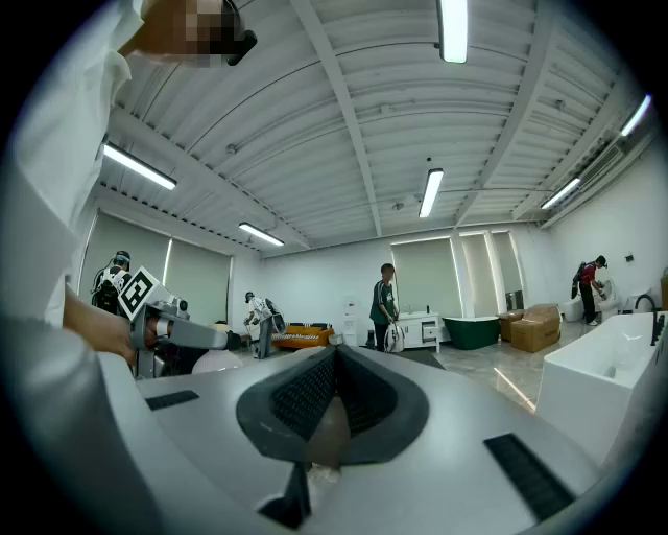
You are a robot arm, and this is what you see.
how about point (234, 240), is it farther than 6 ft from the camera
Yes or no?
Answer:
yes
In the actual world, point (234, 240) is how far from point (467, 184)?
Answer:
18.3 ft
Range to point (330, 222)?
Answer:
11.2 ft
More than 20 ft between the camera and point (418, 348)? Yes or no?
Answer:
no
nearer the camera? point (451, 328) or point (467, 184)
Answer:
point (467, 184)
